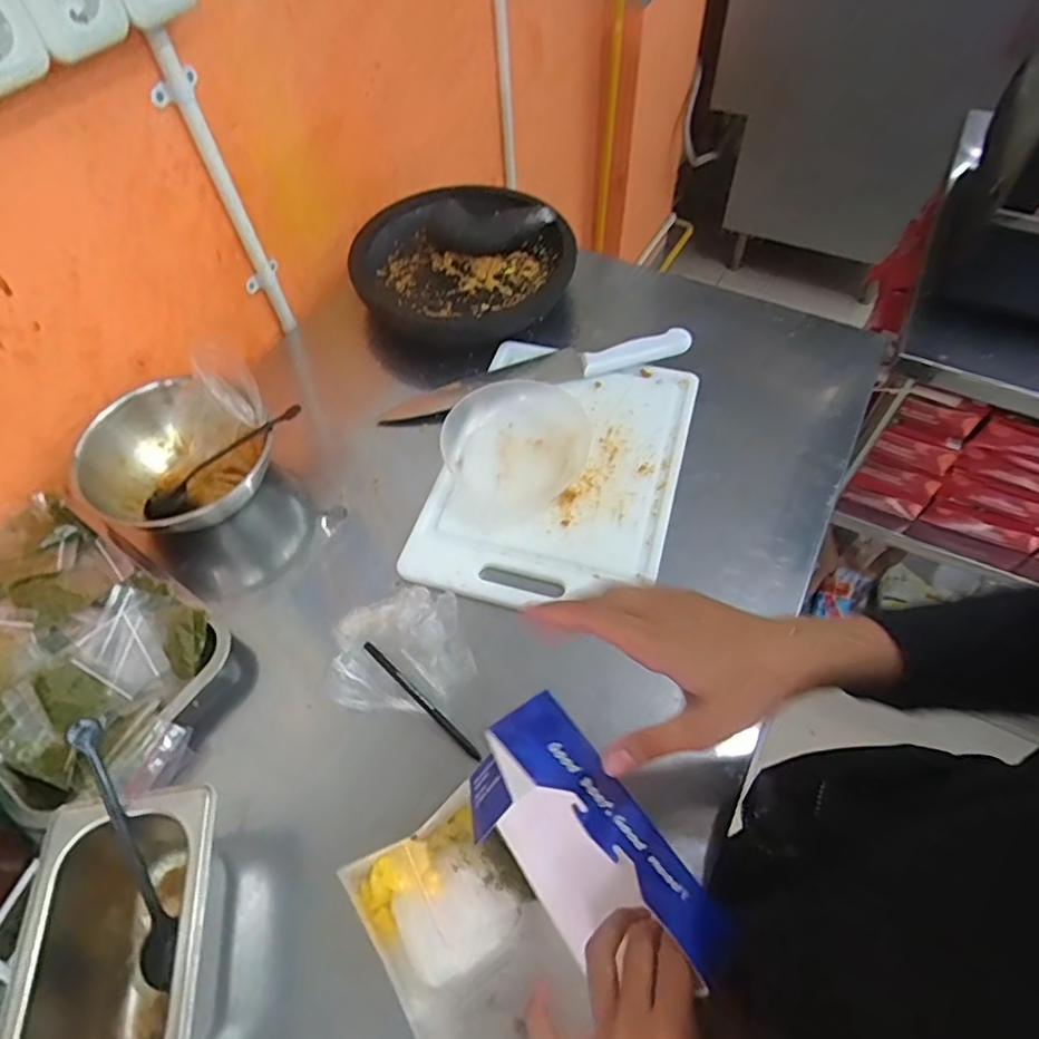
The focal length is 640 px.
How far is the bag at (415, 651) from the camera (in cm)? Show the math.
Edges: (330, 667), (476, 667)
Real span ~ 12.5 cm
Apparent span = 476 - 330 = 146 px
Distance = focal length * real span / apparent span = 640 * 12.5 / 146 = 54.8 cm
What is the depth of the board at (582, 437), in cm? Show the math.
Edges: (399, 574), (697, 377)
Real span ~ 38.0 cm
Apparent span = sqrt((697 - 399)**2 + (574 - 377)**2) = 357 px
Distance = focal length * real span / apparent span = 640 * 38.0 / 357 = 68.1 cm
